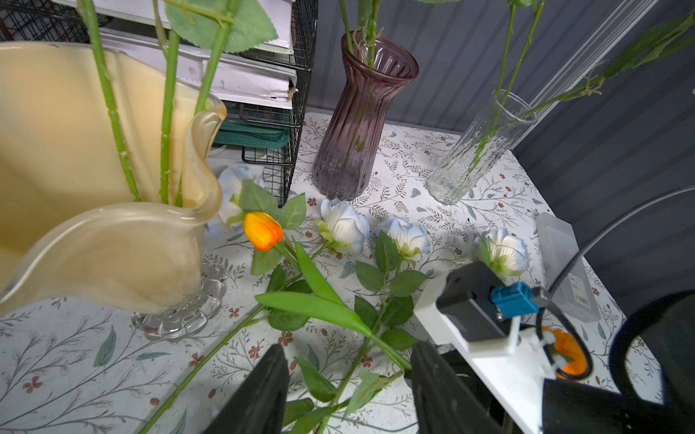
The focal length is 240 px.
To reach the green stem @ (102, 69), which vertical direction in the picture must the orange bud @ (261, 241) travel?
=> Up.
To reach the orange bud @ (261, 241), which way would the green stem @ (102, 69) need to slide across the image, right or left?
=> Right.
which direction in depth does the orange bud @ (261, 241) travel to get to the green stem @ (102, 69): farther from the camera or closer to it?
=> Closer.
